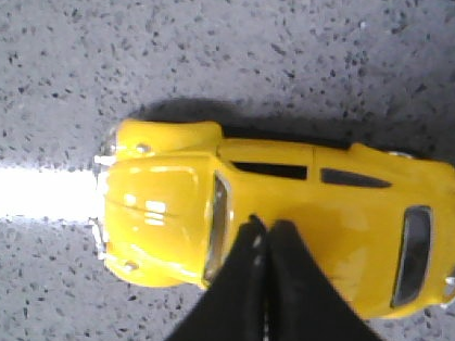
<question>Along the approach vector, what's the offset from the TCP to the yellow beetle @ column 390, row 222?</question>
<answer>1.6cm</answer>
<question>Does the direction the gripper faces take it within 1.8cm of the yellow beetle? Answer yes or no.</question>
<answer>No</answer>
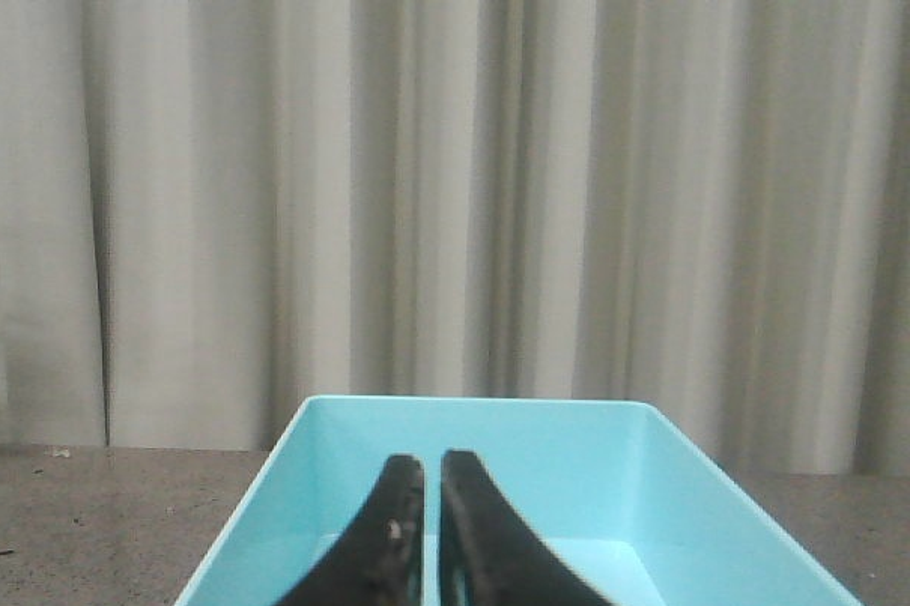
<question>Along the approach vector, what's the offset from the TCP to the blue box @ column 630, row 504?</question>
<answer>34.0cm</answer>
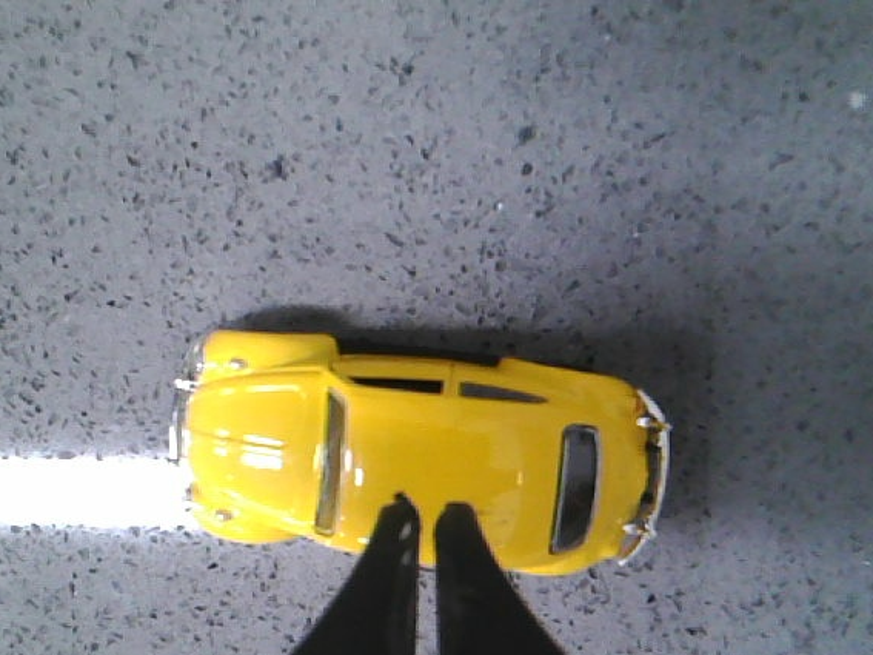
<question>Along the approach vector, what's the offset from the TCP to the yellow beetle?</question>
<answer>4.4cm</answer>
